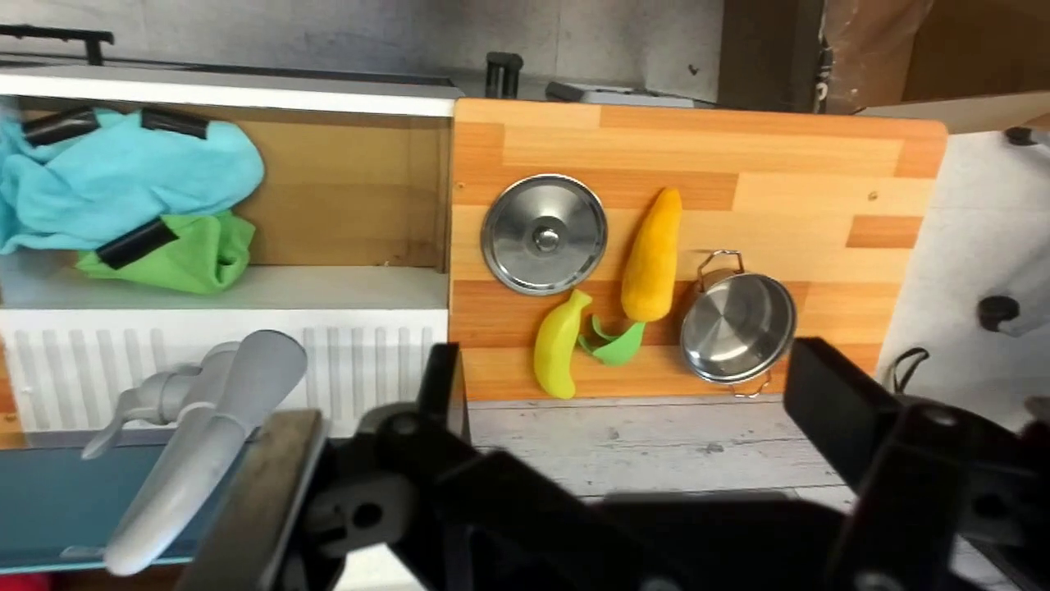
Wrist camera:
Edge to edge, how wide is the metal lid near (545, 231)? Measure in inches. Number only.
3.7

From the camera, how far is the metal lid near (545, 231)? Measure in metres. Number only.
0.464

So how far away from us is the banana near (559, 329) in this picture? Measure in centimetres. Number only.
47.7

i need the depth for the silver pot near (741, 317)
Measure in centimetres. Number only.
48.6

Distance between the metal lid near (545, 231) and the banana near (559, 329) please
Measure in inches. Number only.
3.1

